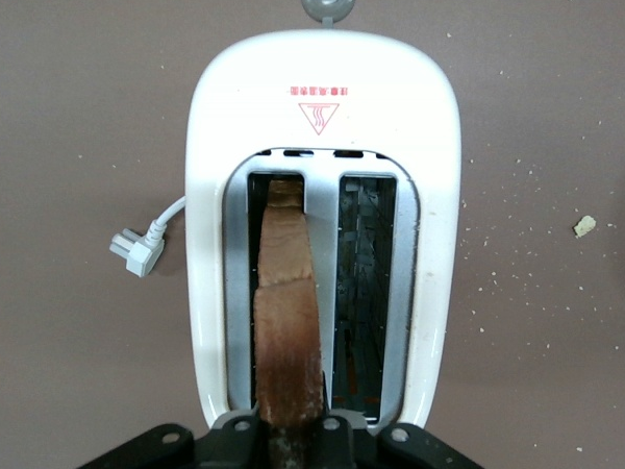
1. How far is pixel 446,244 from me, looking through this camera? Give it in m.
0.185
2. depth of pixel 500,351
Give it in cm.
36.8
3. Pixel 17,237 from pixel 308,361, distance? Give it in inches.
14.0
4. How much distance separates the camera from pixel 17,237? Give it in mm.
359
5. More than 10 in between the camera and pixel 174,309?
Yep
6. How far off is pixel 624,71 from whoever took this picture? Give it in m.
0.311
